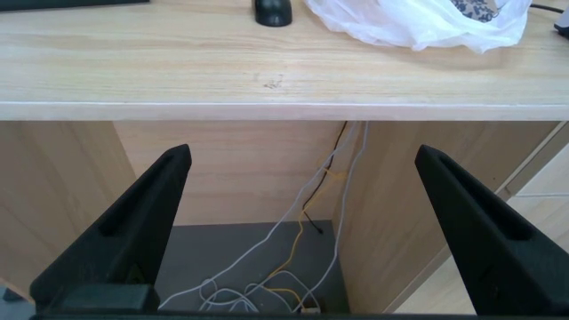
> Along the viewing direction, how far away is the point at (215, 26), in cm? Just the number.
37.5
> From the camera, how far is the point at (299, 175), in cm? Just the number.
103.7
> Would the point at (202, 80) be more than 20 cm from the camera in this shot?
Yes
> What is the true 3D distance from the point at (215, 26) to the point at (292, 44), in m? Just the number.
0.108
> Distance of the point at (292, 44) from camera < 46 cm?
Yes
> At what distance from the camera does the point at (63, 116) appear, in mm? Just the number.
249
